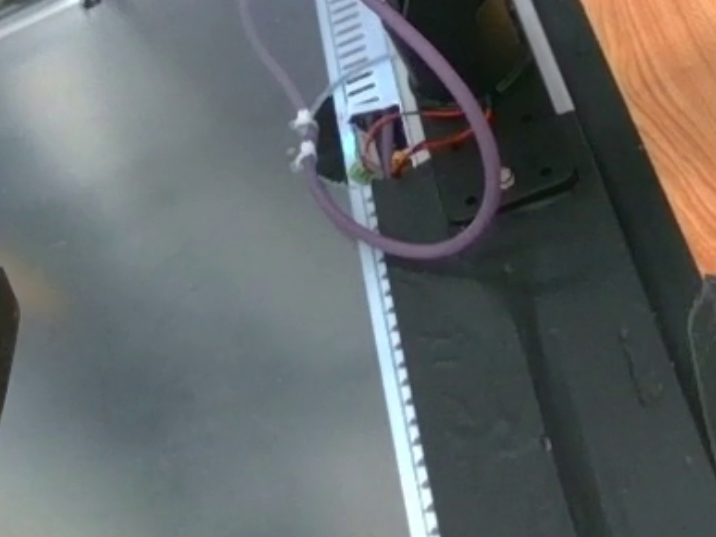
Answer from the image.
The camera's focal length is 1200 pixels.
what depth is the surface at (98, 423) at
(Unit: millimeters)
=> 636 mm
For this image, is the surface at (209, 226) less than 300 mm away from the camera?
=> nope
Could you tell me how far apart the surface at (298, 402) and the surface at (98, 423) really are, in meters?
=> 0.118 m
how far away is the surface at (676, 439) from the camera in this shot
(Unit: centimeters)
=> 50.1 cm
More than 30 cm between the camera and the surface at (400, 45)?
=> yep
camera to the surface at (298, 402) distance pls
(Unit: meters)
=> 0.590 m
